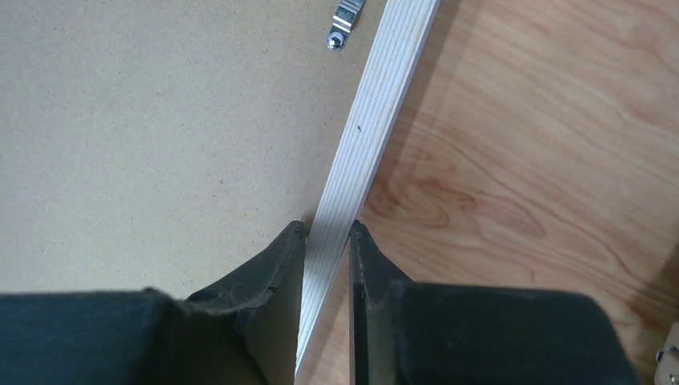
Input: Which sits further from the lens, pixel (331,54) or pixel (118,273)?
[A] pixel (118,273)
[B] pixel (331,54)
Output: [A] pixel (118,273)
Input: How much distance lies between pixel (501,98) and pixel (331,54), point to point?
[A] 32 millimetres
[B] 68 millimetres
[C] 15 millimetres
[D] 147 millimetres
Output: [B] 68 millimetres
Input: Give me the depth of pixel (586,99).
[A] 123 millimetres
[B] 36 millimetres
[C] 67 millimetres
[D] 20 millimetres
Output: [A] 123 millimetres
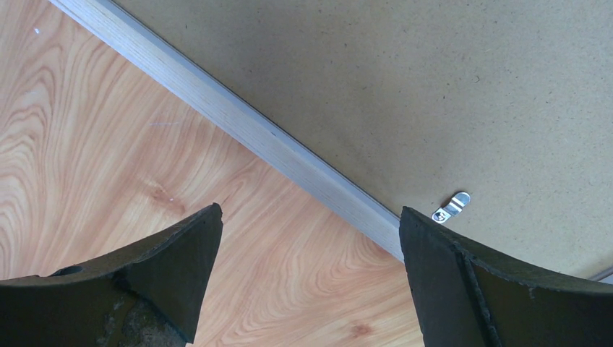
Input: Which sits further from the lens, pixel (32,76) or pixel (567,319)?
[A] pixel (32,76)
[B] pixel (567,319)
Output: [A] pixel (32,76)
Input: How much distance lies between pixel (262,130) and pixel (32,76), point to point?
[A] 154 millimetres
[B] 94 millimetres
Output: [A] 154 millimetres
Input: Give me the depth of pixel (329,69).
[A] 226 millimetres
[B] 142 millimetres
Output: [B] 142 millimetres
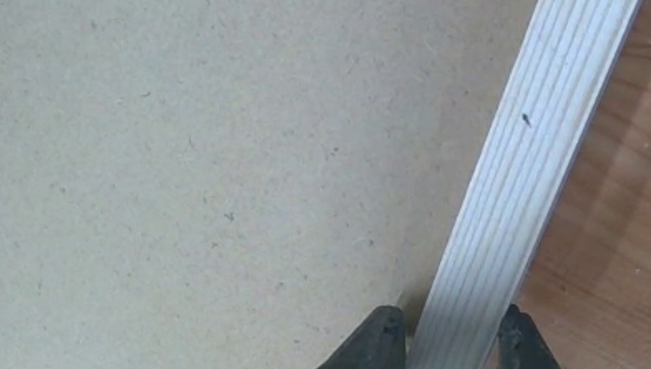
Input: Which sits further from the lens, pixel (63,172) or pixel (241,22)?
[A] pixel (63,172)
[B] pixel (241,22)
Output: [A] pixel (63,172)
Input: How much distance lies between pixel (550,256) and pixel (85,165), point to point?
[A] 114 millimetres
[B] 63 millimetres
[C] 206 millimetres
[D] 373 millimetres
Output: [A] 114 millimetres
Input: Give me the depth of pixel (550,256).
[A] 145 millimetres
[B] 67 millimetres
Output: [A] 145 millimetres
